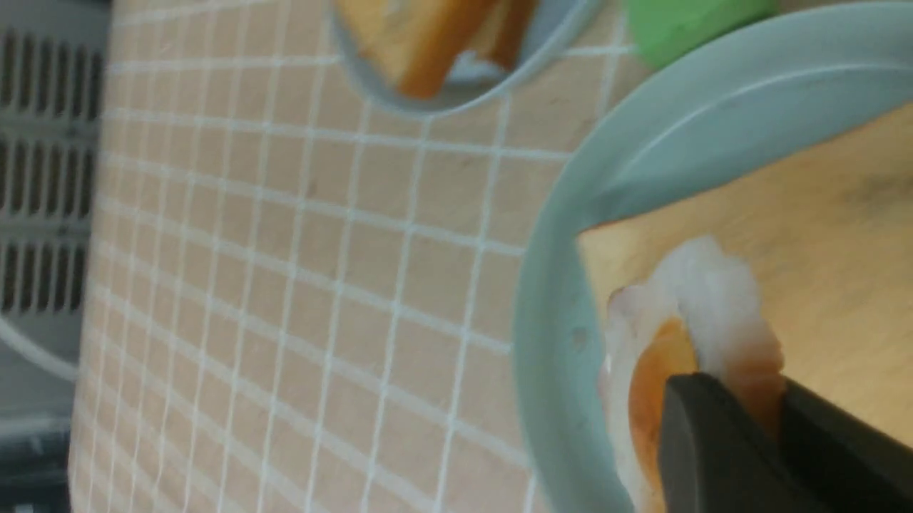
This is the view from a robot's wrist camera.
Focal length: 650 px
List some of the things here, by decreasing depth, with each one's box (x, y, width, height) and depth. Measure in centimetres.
1. gray plastic basket: [0, 0, 110, 430]; 62.2 cm
2. bread slice: [468, 0, 70, 71]; 25.7 cm
3. light blue bowl: [330, 0, 276, 117]; 25.6 cm
4. bread slice: [334, 0, 164, 98]; 24.2 cm
5. light blue plate: [514, 2, 399, 511]; 20.2 cm
6. bread slice: [578, 103, 335, 342]; 17.3 cm

